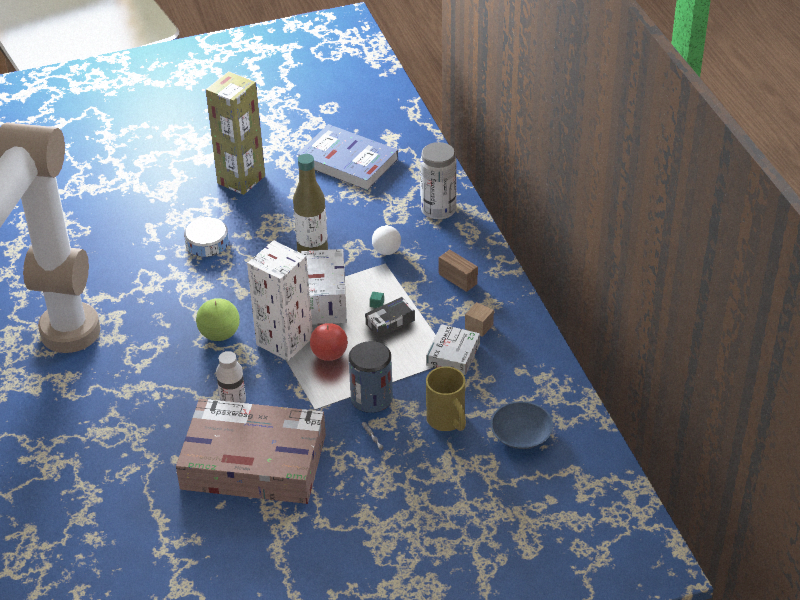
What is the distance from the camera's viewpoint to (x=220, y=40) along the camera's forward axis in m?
3.582

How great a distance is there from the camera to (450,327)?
2.837m

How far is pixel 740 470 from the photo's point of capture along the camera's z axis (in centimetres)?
273.3

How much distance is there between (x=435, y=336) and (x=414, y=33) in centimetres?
231.9

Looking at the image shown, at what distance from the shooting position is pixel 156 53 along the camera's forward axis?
3549 mm

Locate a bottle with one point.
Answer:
(230, 378)

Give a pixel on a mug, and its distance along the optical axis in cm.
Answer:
[445,399], 263.9 cm

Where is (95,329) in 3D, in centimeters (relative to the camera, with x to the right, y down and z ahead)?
(-55.6, 5.4, 285.7)

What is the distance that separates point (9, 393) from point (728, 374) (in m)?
1.262

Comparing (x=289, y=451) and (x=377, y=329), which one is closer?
(x=289, y=451)

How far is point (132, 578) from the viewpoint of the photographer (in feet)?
8.130

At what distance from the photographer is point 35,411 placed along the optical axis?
2746mm

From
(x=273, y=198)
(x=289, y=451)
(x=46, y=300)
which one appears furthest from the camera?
(x=273, y=198)

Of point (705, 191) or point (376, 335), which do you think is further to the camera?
point (376, 335)

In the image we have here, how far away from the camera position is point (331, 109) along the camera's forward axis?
3380 millimetres

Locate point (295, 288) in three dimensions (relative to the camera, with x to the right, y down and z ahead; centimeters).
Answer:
(-18.3, -2.0, 274.0)

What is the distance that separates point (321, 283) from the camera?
286.4 cm

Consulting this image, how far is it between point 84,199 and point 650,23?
47.50 inches

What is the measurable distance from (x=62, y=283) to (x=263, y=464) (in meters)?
0.505
